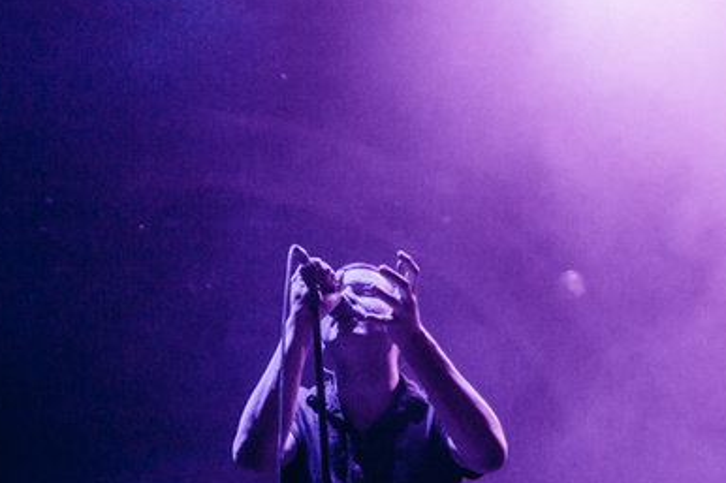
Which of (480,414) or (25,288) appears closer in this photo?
(480,414)

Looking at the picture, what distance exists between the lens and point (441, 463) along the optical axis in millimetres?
2228

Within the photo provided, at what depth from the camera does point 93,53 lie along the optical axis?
4.86 m

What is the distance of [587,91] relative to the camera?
16.5ft

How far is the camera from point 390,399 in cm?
238

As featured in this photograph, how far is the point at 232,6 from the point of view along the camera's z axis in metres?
4.85

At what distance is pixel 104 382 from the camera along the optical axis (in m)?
4.75

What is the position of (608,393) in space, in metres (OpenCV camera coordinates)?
(1.60, 1.00, 5.12)

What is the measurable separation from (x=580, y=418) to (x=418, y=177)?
6.13ft

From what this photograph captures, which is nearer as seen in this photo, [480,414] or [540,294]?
[480,414]

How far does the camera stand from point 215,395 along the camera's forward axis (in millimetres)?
4769

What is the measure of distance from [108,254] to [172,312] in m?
0.53

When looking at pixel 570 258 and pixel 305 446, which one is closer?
pixel 305 446

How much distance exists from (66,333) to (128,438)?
0.74 m

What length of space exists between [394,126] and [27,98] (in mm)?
2225

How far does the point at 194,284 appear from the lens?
4.91 metres

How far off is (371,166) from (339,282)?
2.92 meters

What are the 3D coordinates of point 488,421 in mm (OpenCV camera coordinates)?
(343, 496, 2152)

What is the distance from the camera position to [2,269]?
4827 millimetres

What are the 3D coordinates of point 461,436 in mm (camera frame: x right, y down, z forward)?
(274, 542, 2175)

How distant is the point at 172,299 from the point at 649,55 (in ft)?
10.9
